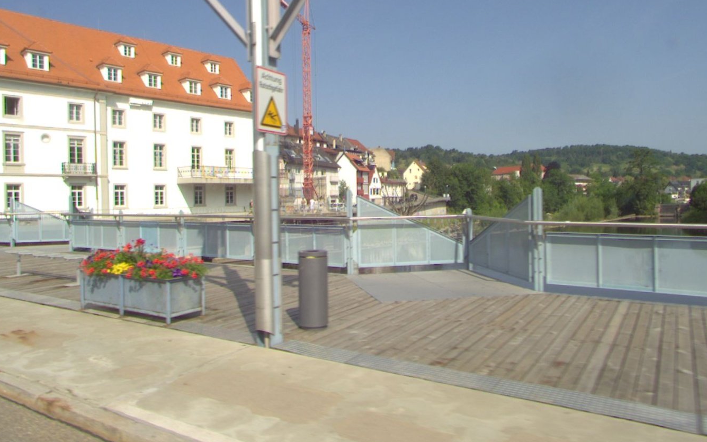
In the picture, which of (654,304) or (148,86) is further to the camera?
(148,86)

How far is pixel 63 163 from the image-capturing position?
40.7m

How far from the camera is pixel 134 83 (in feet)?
152

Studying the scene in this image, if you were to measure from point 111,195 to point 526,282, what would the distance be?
43.1 metres

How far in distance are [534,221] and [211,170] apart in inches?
1801

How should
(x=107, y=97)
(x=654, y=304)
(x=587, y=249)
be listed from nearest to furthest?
1. (x=654, y=304)
2. (x=587, y=249)
3. (x=107, y=97)

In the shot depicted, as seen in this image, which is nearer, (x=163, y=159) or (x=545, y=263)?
(x=545, y=263)

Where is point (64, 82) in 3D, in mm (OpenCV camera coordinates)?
(-22752, -10426, 39941)

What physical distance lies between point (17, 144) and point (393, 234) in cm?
4319

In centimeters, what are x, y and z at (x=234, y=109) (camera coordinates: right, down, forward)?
(-1206, -1089, 5225)

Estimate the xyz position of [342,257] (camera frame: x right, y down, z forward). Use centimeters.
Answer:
(-20, 63, 945)

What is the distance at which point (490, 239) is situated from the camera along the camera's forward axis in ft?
29.6

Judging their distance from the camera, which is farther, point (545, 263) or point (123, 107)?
point (123, 107)

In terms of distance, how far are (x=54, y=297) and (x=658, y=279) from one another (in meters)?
8.24

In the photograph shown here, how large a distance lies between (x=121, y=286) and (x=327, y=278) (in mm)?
2552

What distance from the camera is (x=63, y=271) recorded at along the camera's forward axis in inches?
396

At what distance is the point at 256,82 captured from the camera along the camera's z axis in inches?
177

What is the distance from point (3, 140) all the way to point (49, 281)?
36101 mm

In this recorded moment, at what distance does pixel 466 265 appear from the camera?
9.77 m

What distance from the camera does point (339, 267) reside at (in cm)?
950

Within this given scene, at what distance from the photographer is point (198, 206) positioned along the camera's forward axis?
49.9 m

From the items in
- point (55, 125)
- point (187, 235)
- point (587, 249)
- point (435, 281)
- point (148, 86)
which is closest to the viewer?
point (587, 249)

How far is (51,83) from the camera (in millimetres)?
39401
